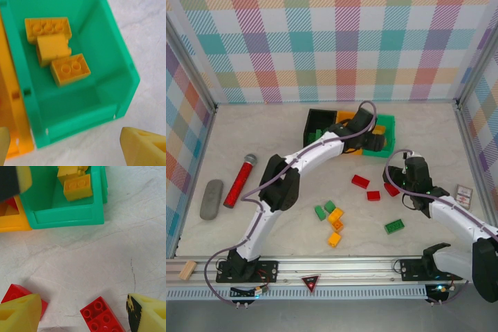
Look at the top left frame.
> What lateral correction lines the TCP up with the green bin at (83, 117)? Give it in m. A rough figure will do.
Around 0.02 m to the right.
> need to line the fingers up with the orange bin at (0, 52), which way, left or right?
Left, that's it.
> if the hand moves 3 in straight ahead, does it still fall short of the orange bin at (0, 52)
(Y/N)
N
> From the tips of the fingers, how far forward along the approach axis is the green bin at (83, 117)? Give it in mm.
54 mm more.
